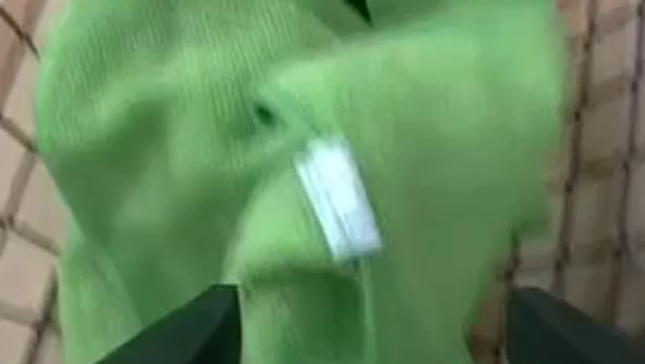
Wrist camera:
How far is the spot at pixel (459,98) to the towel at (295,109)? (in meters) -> 0.043 meters
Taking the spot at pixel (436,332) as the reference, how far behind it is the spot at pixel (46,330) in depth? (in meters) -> 0.060 meters
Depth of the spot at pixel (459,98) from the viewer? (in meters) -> 0.182 meters
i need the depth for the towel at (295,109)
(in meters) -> 0.177 meters
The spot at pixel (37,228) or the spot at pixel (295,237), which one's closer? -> the spot at pixel (295,237)
